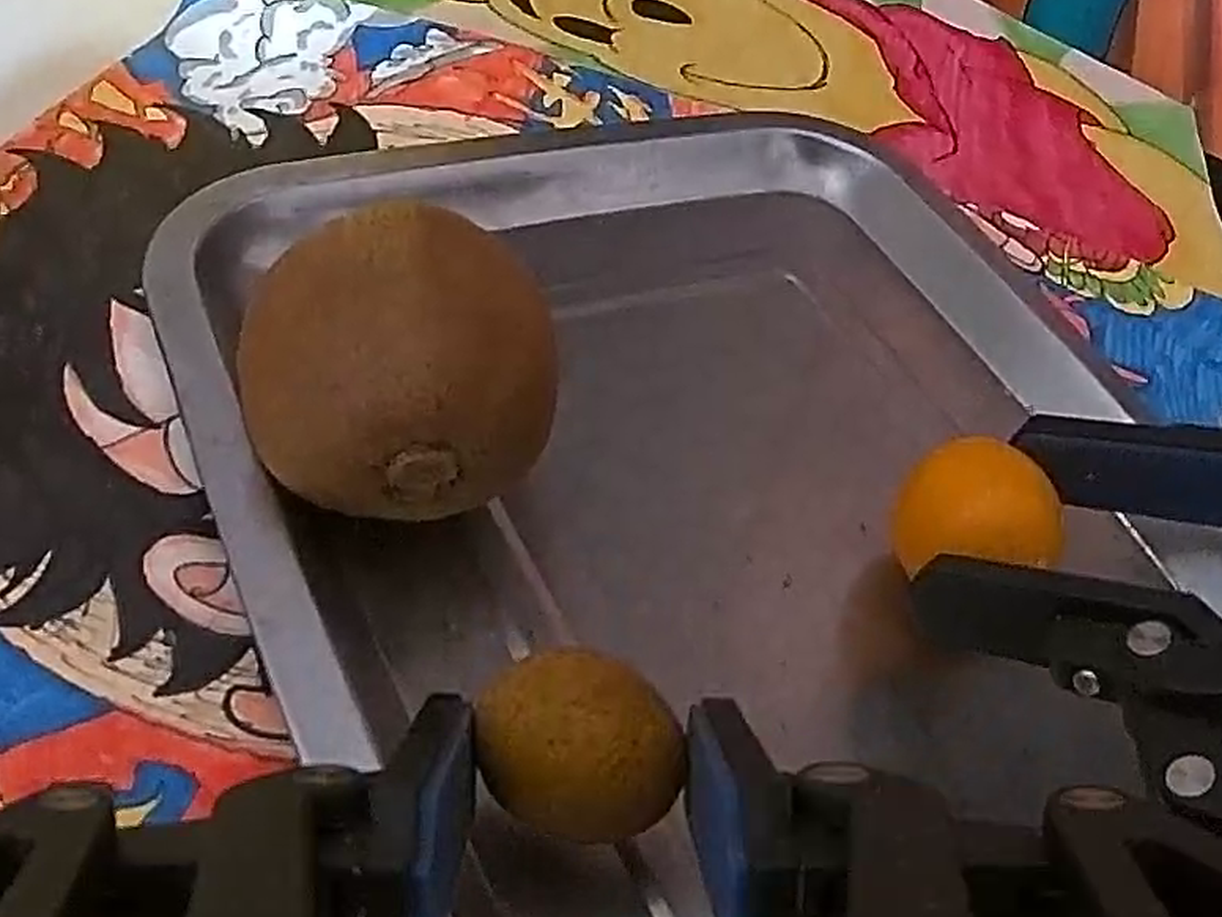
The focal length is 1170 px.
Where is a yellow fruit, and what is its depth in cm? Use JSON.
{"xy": [977, 497], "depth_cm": 20.3}
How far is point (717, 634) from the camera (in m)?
0.205
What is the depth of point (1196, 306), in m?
0.315
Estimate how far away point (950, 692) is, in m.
0.206
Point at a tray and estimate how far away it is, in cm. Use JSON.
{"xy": [775, 320], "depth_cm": 27.3}
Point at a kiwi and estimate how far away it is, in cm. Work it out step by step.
Pixel: (399, 363)
Opposite edges: (236, 361), (556, 361)
Span in the image = 556 - 236 = 320 px
True span ~ 5.5 cm
Distance = focal length * true span / span in the image = 1170 * 5.5 / 320 = 20.1 cm
